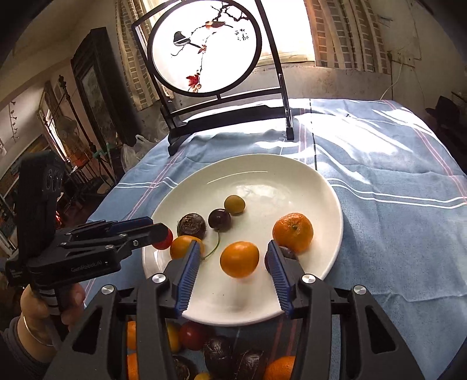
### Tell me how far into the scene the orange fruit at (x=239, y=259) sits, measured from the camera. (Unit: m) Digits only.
0.155

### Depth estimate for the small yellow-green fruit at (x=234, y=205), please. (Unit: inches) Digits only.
9.4

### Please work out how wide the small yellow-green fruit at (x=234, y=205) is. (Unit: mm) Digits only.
29

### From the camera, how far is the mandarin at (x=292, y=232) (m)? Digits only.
0.169

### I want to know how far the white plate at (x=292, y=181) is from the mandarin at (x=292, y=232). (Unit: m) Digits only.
0.103

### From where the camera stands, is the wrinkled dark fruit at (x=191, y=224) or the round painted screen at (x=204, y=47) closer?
wrinkled dark fruit

